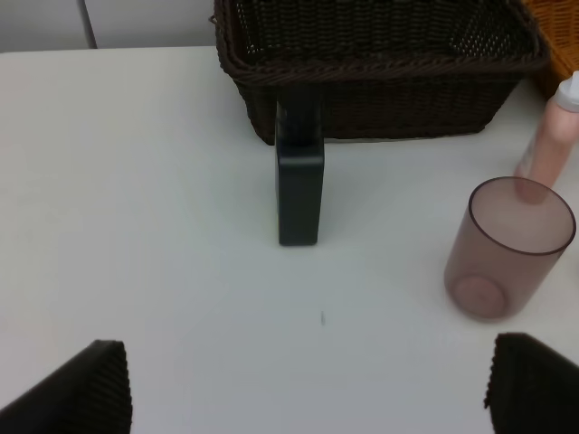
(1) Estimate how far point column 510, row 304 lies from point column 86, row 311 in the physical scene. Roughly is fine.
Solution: 31 cm
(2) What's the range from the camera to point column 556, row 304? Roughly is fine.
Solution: 44 cm
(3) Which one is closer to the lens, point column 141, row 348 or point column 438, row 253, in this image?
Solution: Point column 141, row 348
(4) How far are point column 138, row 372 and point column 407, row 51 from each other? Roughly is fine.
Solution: 46 cm
